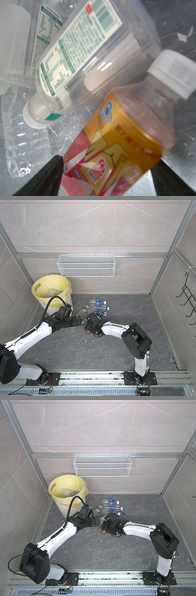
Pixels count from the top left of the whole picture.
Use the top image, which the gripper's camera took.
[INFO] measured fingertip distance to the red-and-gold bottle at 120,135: 0.042 m.
